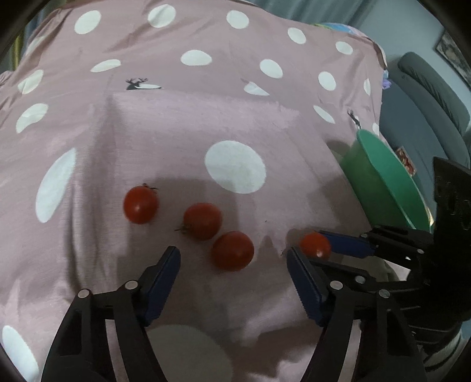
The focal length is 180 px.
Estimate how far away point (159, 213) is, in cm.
13.7
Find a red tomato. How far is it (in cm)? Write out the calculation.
Location: (232, 251)
Edge pixels: (217, 267), (247, 236)
Apparent size = √((247 - 217)² + (267 - 236)²) = 43 px
Physical size ≈ 3.1 cm
Distance = focal length · physical size / apparent size = 180 · 3.1 / 43 = 13.0 cm
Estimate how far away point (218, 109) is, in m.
0.203
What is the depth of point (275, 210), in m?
0.175
